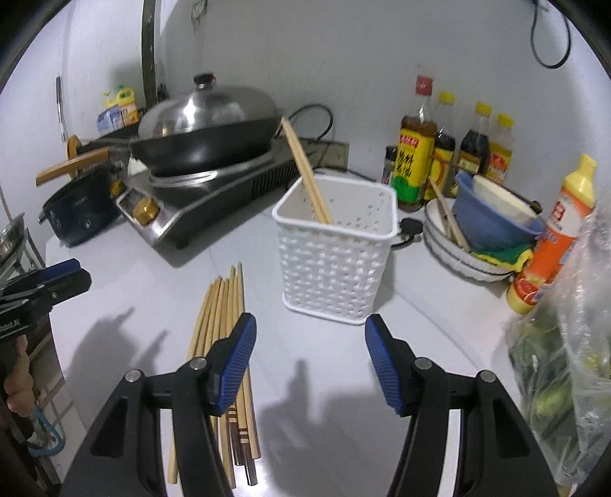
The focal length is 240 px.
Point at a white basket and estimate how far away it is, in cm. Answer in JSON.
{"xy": [334, 264], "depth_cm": 19.6}
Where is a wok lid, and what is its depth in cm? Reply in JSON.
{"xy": [209, 106], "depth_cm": 29.5}
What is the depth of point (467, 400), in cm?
5.8
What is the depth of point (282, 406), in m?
0.17
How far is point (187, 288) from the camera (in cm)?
27.6
